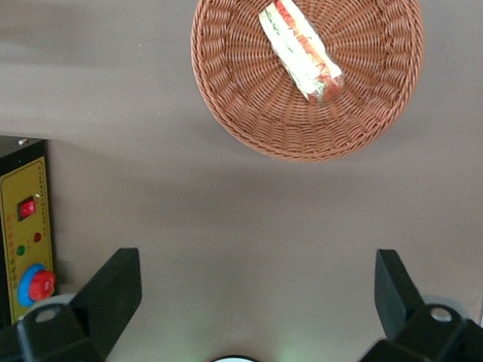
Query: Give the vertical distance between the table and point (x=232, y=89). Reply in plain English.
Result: Relative to the table, the height of point (x=232, y=89) is 0.8 inches.
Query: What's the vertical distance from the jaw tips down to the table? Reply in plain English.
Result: The tool tip's height over the table is 16.6 inches.
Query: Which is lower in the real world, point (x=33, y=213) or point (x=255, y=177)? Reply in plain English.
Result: The one that's lower is point (x=255, y=177).
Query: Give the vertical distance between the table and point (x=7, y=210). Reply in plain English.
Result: Relative to the table, the height of point (x=7, y=210) is 3.8 inches.
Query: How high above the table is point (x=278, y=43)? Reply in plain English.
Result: Point (x=278, y=43) is 2.7 inches above the table.
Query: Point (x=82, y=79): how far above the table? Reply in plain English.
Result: Relative to the table, the height of point (x=82, y=79) is 0.0 inches.
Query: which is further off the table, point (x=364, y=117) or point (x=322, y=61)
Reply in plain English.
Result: The one that's higher is point (x=322, y=61).
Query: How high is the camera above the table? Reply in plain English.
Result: The lens's height over the table is 22.4 inches.
